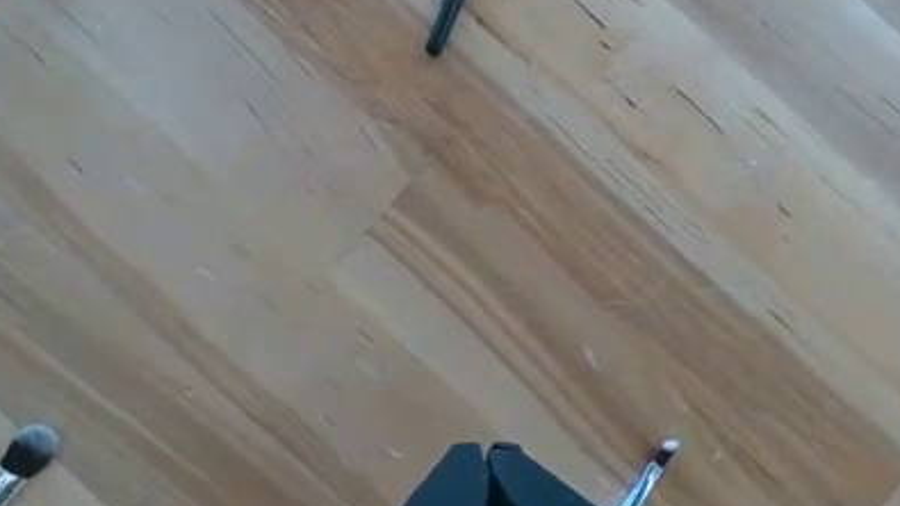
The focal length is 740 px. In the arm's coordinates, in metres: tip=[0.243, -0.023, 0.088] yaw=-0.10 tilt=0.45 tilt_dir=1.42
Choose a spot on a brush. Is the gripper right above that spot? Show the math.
Brush: pixel (645, 482)
Going straight down, the gripper lands at: (452, 442)
Error right in the picture ≈ 0.056 m
Error up in the picture ≈ -0.011 m
Picture right, in the arm's axes = (cos(yaw), sin(yaw)) = (cos(-0.10), sin(-0.10)) = (0.995, -0.100)
Picture up, in the arm's axes = (-sin(yaw), cos(yaw)) = (0.100, 0.995)
Move = error right * picture right + error up * picture up = 0.056 * (0.995, -0.100) + (-0.011) * (0.100, 0.995) = (0.055, -0.017) m
New position = tip + move = (0.243, -0.023) + (0.055, -0.017) = (0.298, -0.040) m
Distance to move = sqrt(0.055^2 + (-0.017)^2) = 0.058 m
Lined up (within 0.02 m)? 0.058 >= 0.02, so no
